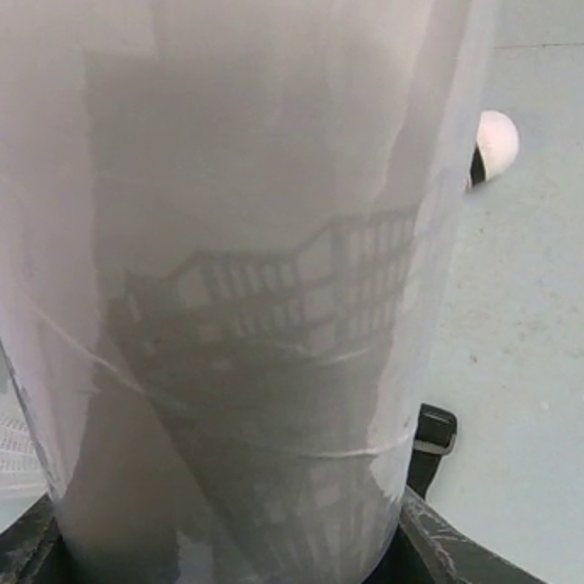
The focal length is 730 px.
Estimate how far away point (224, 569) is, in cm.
9.0
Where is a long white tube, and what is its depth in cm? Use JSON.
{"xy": [203, 144], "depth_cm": 5.7}
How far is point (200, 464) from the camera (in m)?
0.08
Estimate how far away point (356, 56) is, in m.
0.06
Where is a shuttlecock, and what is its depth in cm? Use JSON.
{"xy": [9, 466], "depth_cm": 35.0}
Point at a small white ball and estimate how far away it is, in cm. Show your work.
Pixel: (496, 137)
Edge pixels: (490, 110), (506, 170)
Size in pixels = √((506 - 490)² + (170 - 110)²) = 62 px
Real size ≈ 2.4 cm
Distance from the camera = focal length · real size / size in pixels = 730 · 2.4 / 62 = 28.3 cm
